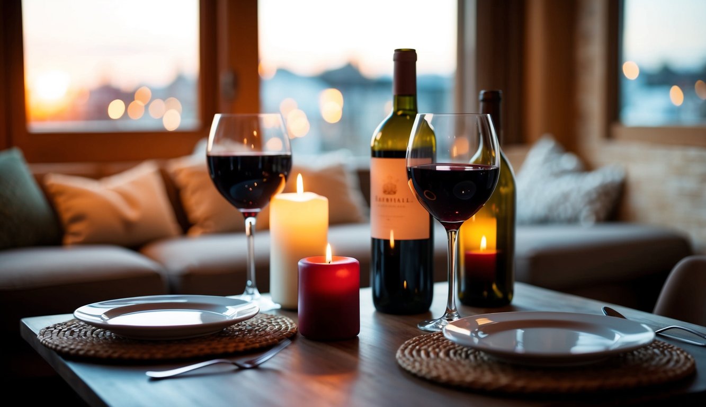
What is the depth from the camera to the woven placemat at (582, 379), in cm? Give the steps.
Edges: (395, 360), (695, 370)
Actual size parallel to the image plane: about 31.0 cm
Apparent size = sqrt((695 - 395)^2 + (370 - 360)^2) = 300 px
Focal length: about 730 px
Distance = focal length * actual size / apparent size = 730 * 31.0 / 300 = 75.4 cm
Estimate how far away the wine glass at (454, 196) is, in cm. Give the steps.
Edges: (439, 113), (439, 332)
Actual size parallel to the image plane: about 28.0 cm
Apparent size = 332 - 113 = 219 px
Distance = focal length * actual size / apparent size = 730 * 28.0 / 219 = 93.3 cm
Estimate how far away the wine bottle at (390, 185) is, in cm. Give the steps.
Edges: (403, 48), (401, 315)
Actual size parallel to the image plane: about 39.7 cm
Apparent size = sqrt((403 - 401)^2 + (315 - 48)^2) = 267 px
Distance = focal length * actual size / apparent size = 730 * 39.7 / 267 = 108.5 cm
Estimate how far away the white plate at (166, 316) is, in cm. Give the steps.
Edges: (73, 314), (257, 314)
Actual size parallel to the image plane: about 24.1 cm
Apparent size = 257 - 73 = 184 px
Distance = focal length * actual size / apparent size = 730 * 24.1 / 184 = 95.6 cm
